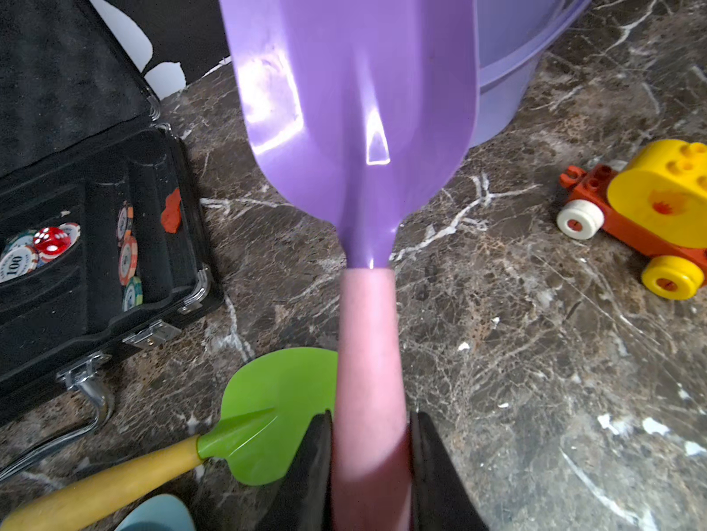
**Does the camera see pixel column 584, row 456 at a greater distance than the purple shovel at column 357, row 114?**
Yes

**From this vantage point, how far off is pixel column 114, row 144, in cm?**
30.5 cm

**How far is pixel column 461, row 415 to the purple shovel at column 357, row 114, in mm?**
179 mm

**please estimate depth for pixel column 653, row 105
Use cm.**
25.9 cm

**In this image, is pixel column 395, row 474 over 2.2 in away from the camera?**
Yes

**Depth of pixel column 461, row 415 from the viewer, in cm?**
18.9 cm

